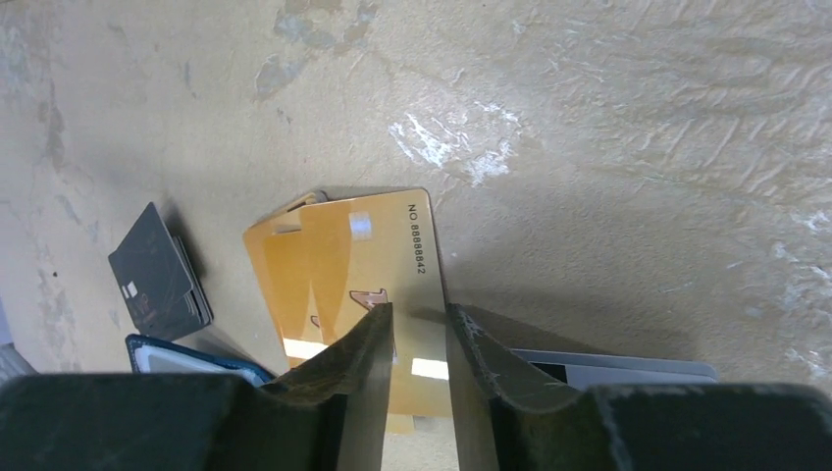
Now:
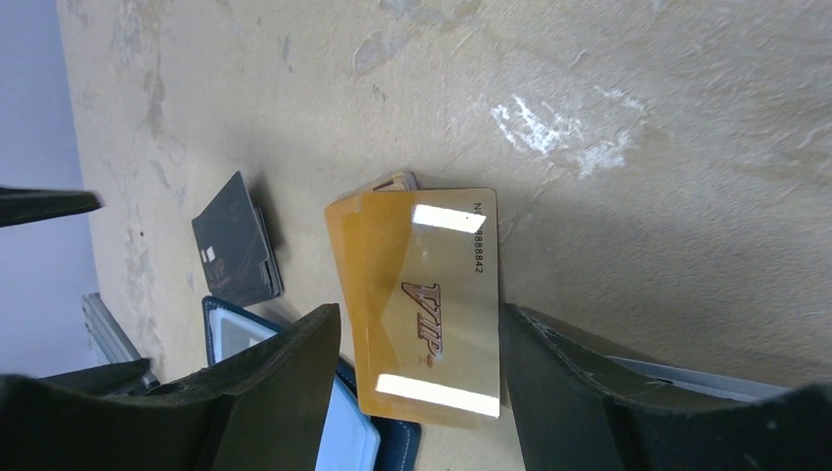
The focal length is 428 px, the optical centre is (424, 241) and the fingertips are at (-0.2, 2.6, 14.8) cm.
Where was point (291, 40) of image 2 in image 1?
[192, 66]
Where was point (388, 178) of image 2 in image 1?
[300, 198]
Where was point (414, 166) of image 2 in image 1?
[324, 185]
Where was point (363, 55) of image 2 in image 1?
[264, 79]
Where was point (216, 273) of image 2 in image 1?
[140, 308]
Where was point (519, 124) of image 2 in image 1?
[414, 139]
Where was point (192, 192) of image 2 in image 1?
[106, 226]
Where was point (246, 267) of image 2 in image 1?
[172, 299]
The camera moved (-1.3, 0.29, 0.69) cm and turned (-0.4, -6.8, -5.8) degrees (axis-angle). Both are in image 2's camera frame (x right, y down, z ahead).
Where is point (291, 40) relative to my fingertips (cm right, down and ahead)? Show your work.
In image 1: (192, 66)
Lens distortion: small, but the point shifts too little to triangulate reliably
Depth ≈ 20.5 cm
Right of the camera = (x - centre x) · depth / focal length = (291 - 424) · 20.5 / 428 = -6.4 cm
Down from the camera = (y - centre y) · depth / focal length = (40 - 241) · 20.5 / 428 = -9.6 cm
Offset = (right, down, depth) - fingertips = (-6.4, -9.6, 20.5) - (-0.2, 2.6, 14.8) = (-6.2, -12.2, 5.7) cm
Is that point where the fingertips would close? no
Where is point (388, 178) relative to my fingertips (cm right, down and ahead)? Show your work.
In image 1: (300, 198)
Lens distortion: small
Corrected for the turn = (300, 198) rotated by (0.4, 6.8, 5.8) degrees = (358, 187)
Shift in x = 358 - 388 = -30 px
Pixels from centre = 358 - 424 = -66 px
Depth = (focal length · move right - pixels from centre · move ahead) / shift = (428 · (-1.3) - (-66) · 0.69) / (-30) = (-556.4 - (-45.54)) / (-30) = -510.86 / (-30) = 17.0 cm
Right of the camera = (x - centre x) · depth / focal length = (388 - 424) · 17.0 / 428 = -1.4 cm
Down from the camera = (y - centre y) · depth / focal length = (178 - 241) · 17.0 / 428 = -2.5 cm
Offset = (right, down, depth) - fingertips = (-1.4, -2.5, 17.0) - (-0.2, 2.6, 14.8) = (-1.2, -5.1, 2.2) cm
Is that point where the fingertips would close? no
